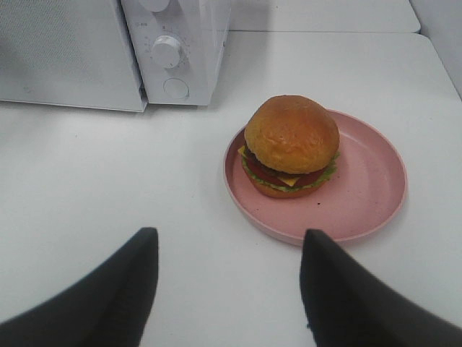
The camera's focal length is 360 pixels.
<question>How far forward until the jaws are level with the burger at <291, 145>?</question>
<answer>243 millimetres</answer>
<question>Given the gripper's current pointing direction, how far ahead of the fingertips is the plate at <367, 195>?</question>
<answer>266 millimetres</answer>
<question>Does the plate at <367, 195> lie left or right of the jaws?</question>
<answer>right</answer>
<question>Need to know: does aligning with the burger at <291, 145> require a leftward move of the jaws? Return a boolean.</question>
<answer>false</answer>
